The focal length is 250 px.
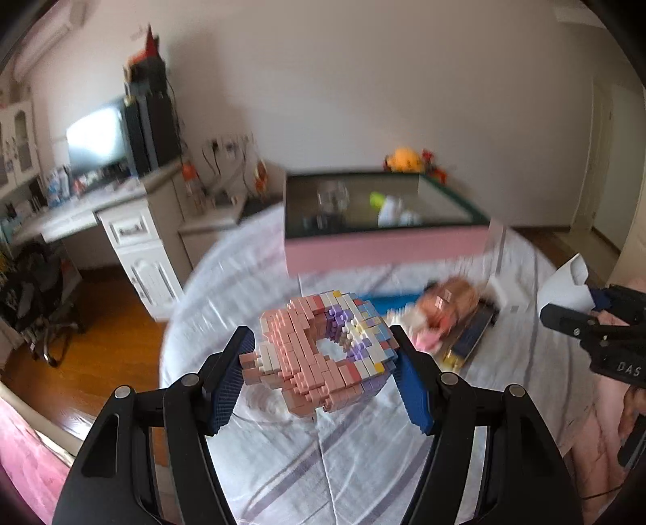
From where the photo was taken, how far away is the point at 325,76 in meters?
1.009

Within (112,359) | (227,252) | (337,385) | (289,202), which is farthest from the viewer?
(112,359)

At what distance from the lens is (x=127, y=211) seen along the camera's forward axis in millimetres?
762

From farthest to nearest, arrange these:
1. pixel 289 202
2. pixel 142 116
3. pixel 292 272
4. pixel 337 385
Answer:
1. pixel 142 116
2. pixel 289 202
3. pixel 292 272
4. pixel 337 385

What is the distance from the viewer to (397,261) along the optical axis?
0.293 metres

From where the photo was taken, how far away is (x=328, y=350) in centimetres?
20.3

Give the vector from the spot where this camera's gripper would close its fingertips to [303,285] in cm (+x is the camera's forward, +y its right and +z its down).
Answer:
(14.2, -1.5, -1.3)

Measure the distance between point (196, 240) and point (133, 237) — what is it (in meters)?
0.312

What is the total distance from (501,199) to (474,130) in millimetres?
645

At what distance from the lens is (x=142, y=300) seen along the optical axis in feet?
3.397

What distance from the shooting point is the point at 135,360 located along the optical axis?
3.049 ft

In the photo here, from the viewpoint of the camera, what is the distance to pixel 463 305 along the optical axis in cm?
19.1

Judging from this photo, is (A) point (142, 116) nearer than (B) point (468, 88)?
Yes

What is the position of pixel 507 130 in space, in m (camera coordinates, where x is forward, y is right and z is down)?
(1.201, 1.387, -0.979)

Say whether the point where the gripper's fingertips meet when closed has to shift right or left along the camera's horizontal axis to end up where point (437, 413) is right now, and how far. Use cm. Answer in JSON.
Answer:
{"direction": "right", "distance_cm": 3.7}

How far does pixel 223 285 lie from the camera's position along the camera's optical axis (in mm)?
275

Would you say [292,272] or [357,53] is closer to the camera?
[292,272]

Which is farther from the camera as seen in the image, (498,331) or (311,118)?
(311,118)

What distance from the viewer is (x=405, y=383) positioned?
0.083 meters

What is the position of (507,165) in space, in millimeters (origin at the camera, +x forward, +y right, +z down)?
(1364, 1454, -759)

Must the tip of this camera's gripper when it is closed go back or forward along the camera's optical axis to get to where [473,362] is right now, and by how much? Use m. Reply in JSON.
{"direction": "forward", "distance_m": 0.046}

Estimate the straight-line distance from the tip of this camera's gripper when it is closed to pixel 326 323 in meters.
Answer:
0.020

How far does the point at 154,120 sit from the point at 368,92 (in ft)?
3.512

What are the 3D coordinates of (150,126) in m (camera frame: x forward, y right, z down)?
(0.768, -0.713, -0.597)

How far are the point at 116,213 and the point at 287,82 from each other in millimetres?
1011

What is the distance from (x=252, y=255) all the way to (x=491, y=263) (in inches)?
13.15

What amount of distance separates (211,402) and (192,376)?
0.014 metres
